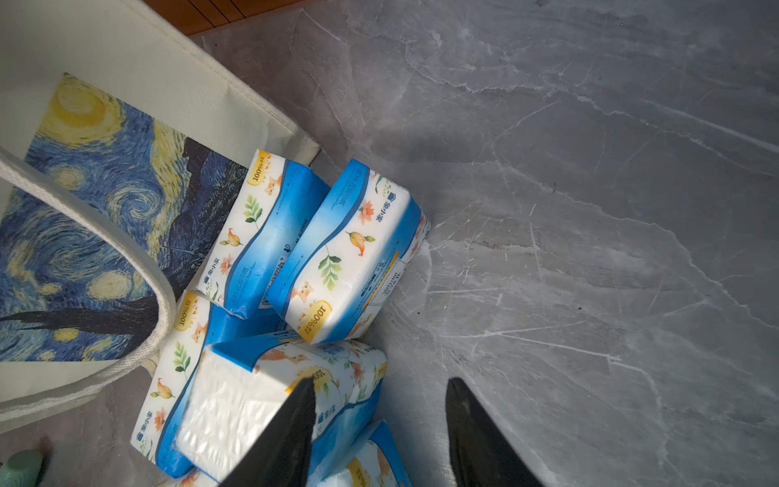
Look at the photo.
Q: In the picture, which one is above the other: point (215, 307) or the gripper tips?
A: point (215, 307)
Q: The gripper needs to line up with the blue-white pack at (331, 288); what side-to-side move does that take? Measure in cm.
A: left by 3.9 cm
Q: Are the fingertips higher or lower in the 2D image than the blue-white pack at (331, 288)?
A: lower
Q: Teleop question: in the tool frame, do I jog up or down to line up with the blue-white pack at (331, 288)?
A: down
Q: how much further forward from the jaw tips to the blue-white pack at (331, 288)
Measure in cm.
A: approximately 10.5 cm
